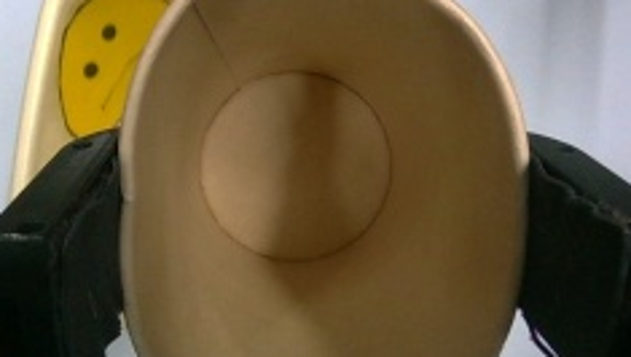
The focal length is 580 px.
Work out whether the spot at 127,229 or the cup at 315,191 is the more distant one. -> cup at 315,191
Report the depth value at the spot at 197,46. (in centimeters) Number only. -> 9.9
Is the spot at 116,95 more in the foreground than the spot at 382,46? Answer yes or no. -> No.
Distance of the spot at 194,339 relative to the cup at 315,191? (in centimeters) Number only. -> 6.8
